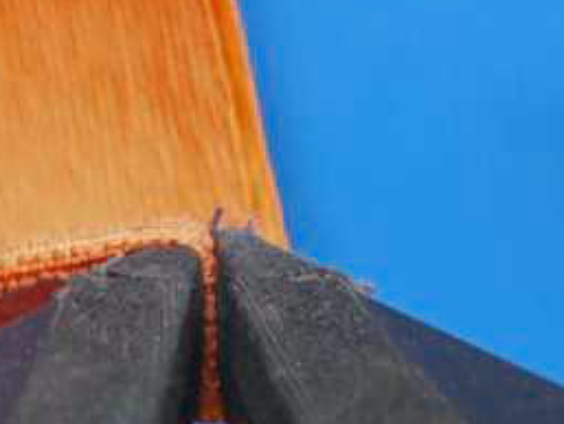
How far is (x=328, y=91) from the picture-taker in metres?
0.233

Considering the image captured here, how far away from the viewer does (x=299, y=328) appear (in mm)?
107

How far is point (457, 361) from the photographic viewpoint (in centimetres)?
9.8

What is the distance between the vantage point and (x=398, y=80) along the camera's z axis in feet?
0.769

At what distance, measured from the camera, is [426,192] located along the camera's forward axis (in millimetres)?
230

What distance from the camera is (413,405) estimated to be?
0.089m

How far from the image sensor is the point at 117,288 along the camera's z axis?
116 millimetres
